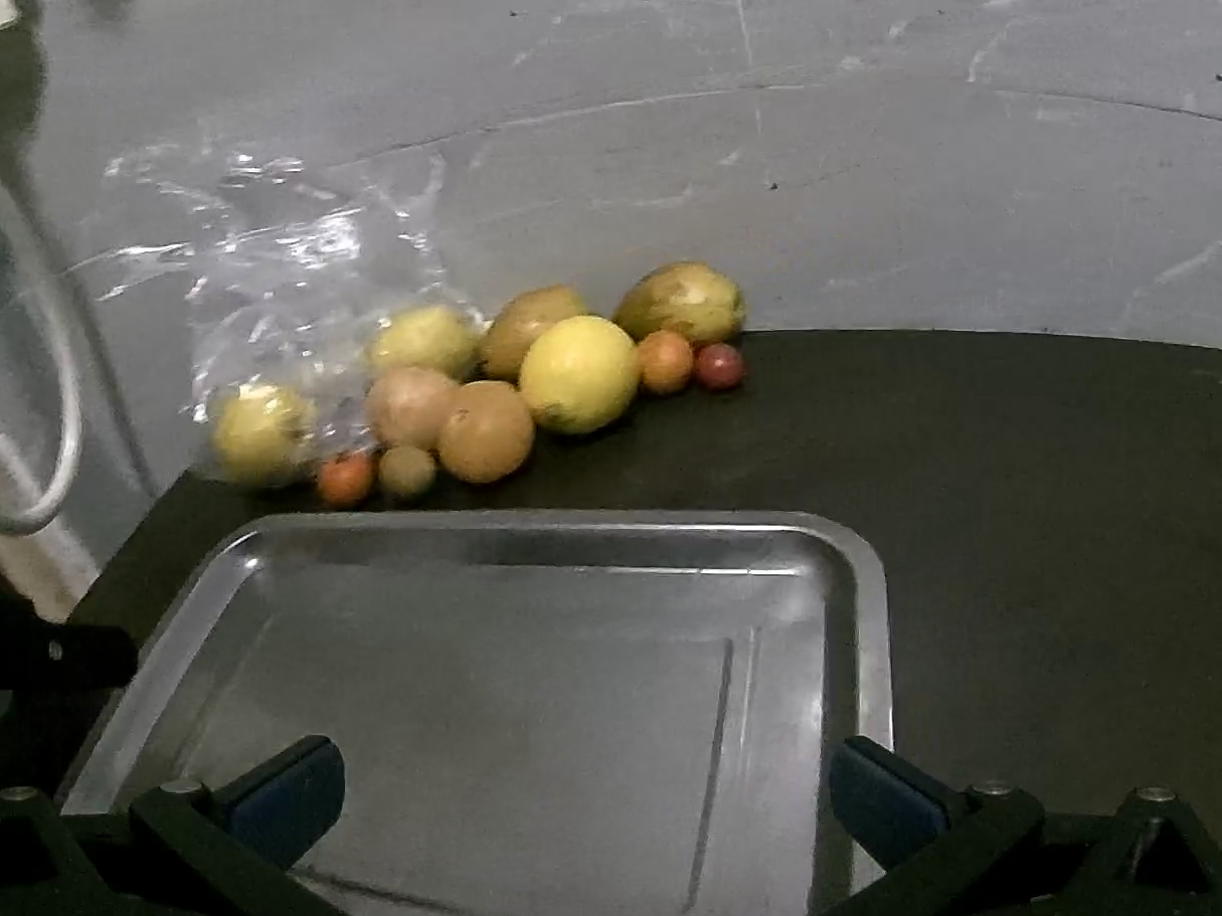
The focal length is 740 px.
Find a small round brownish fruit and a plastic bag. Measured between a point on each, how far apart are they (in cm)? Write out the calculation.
Small round brownish fruit: at (665, 352), depth ≈ 36.1 cm
Plastic bag: at (296, 261), depth ≈ 35.4 cm
Gap across the image ≈ 20.4 cm
Depth gap = 36.1 − 35.4 = 0.7 cm
Straight-line distance = √(gap across the image² + depth gap²) = √(20.4² + 0.7²) = 20.4 cm
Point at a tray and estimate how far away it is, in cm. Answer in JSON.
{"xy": [580, 720], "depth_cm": 25.4}
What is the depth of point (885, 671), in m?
0.22
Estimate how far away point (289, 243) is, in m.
0.35
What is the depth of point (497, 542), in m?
0.31
